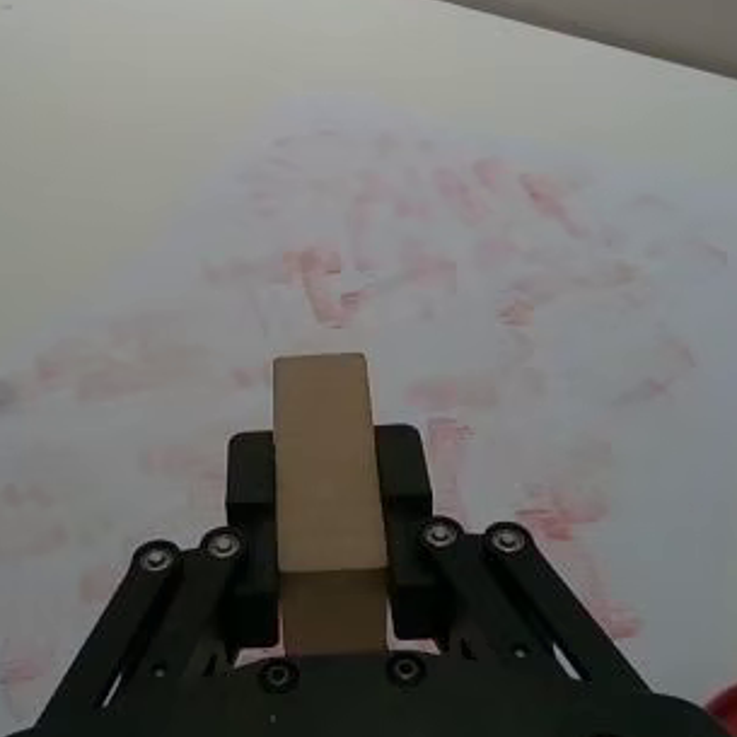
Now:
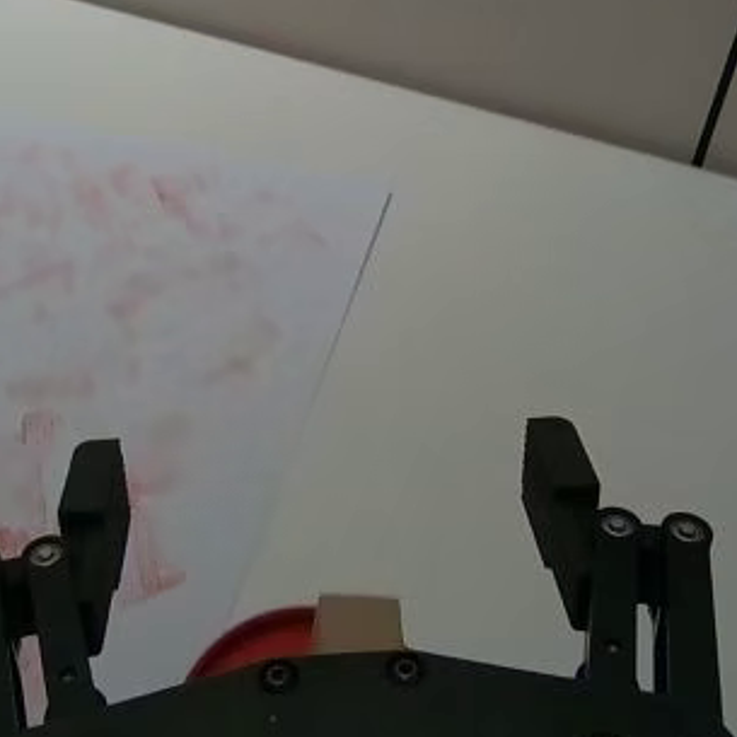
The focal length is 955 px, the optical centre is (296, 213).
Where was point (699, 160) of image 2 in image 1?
out of view
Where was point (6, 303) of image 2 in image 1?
[388, 297]
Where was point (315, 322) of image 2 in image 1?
[733, 345]
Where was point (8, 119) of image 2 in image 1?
[358, 107]
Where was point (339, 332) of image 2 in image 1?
out of view
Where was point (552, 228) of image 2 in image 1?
out of view
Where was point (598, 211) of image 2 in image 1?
out of view
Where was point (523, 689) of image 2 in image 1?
on the gripper
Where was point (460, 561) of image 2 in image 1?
out of view
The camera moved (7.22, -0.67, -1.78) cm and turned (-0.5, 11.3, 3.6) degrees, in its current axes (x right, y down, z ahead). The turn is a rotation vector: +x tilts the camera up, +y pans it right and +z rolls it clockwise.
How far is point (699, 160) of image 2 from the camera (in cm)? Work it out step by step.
Match in image 1: out of view, so can't triangulate
Depth by eye ≈ 42.7 cm
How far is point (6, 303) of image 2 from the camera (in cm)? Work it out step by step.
Match in image 1: (388, 297)
Lens distortion: small
With the camera's turn undone = (388, 297) rotated by (0.5, -11.3, -3.6) degrees = (204, 289)
Parallax in x = 204 − 6 = 198 px
Pixels from centre = 204 − 296 = -92 px
Depth = (focal length × move right − pixels from centre × move ahead) / parallax = (955 × 7.22 − (-92) × (-1.78)) / 198 = (6895.1 − 163.76) / 198 = 6731.34 / 198 = 34.0 cm
